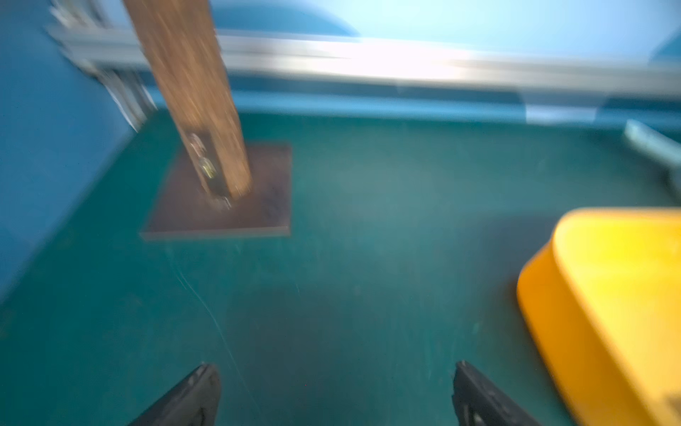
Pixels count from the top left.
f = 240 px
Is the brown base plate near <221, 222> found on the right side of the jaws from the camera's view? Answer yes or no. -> No.
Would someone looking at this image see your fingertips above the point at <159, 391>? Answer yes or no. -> Yes.
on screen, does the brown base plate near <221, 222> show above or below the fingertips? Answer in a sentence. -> In the picture, the brown base plate near <221, 222> is above the fingertips.
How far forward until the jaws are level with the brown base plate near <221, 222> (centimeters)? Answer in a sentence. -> Moving straight along its axis, the tool tip reaches the level of the brown base plate near <221, 222> after 14.8 centimeters.
